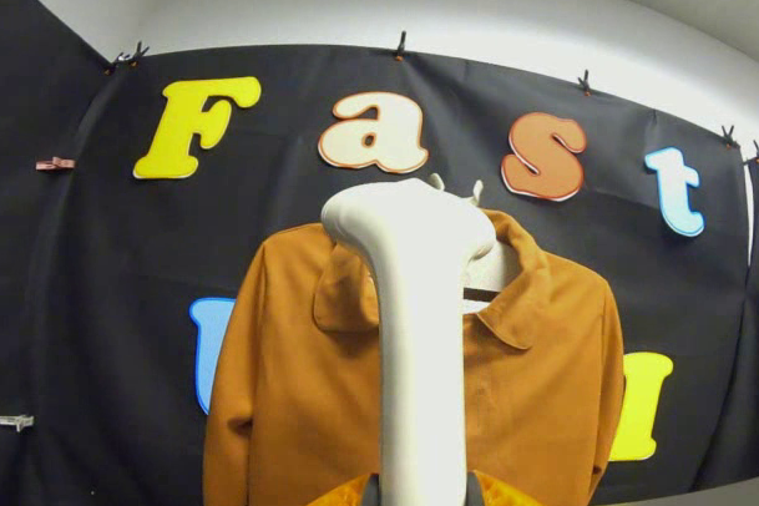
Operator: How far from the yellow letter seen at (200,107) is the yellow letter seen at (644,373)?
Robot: 130.6cm
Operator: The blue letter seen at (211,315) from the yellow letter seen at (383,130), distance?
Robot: 58.3cm
